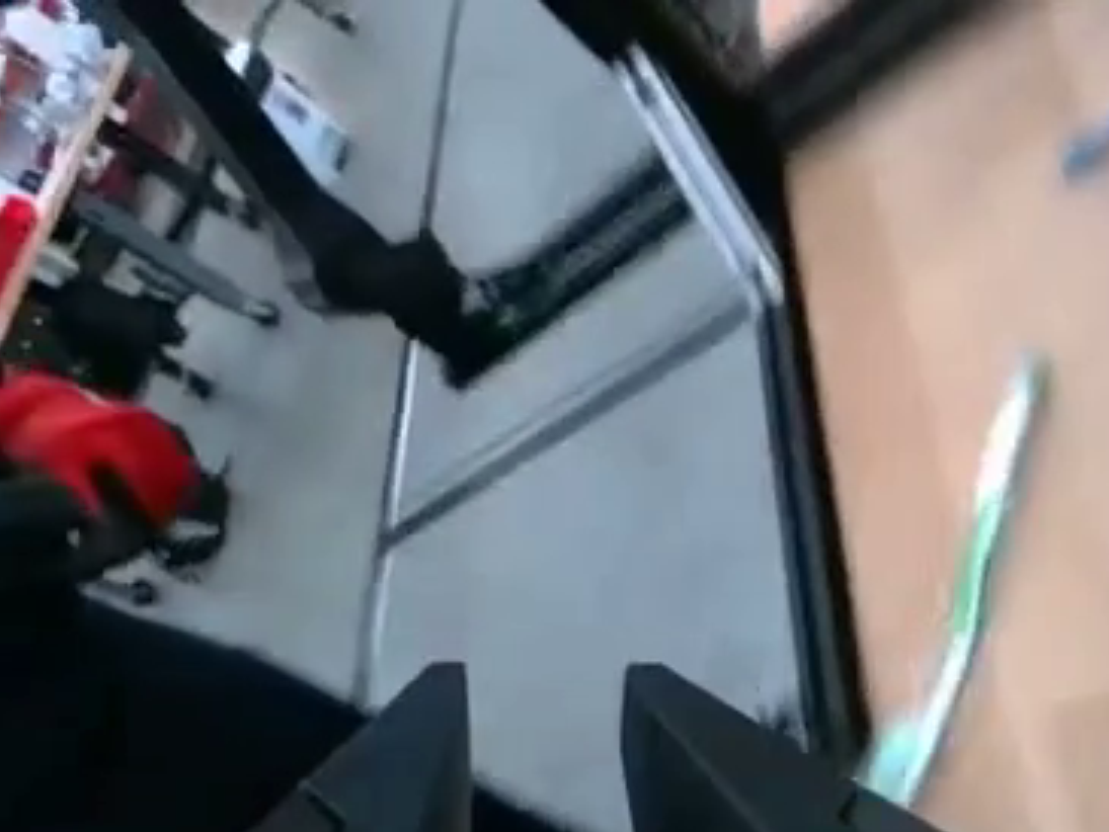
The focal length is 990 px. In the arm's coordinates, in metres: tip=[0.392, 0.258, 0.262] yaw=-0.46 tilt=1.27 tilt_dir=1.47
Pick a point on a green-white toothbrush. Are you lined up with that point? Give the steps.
Green-white toothbrush: at (909, 739)
Spot straight below the gripper: below the picture
Offset right in the picture ≈ -0.066 m
Offset up in the picture ≈ 0.127 m
Picture right, in the arm's axes = (cos(yaw), sin(yaw)) = (cos(-0.46), sin(-0.46)) = (0.896, -0.444)
Picture up, in the arm's axes = (-sin(yaw), cos(yaw)) = (0.444, 0.896)
Move = offset right × picture right + offset up × picture up = -0.066 × (0.896, -0.444) + 0.127 × (0.444, 0.896) = (-0.003, 0.143) m
Target = tip + move = (0.392, 0.258) + (-0.003, 0.143) = (0.389, 0.401) m
Distance to move = √((-0.003)² + 0.143²) = 0.143 m
Lined up (within 0.02 m)? 0.143 ≥ 0.02, so no
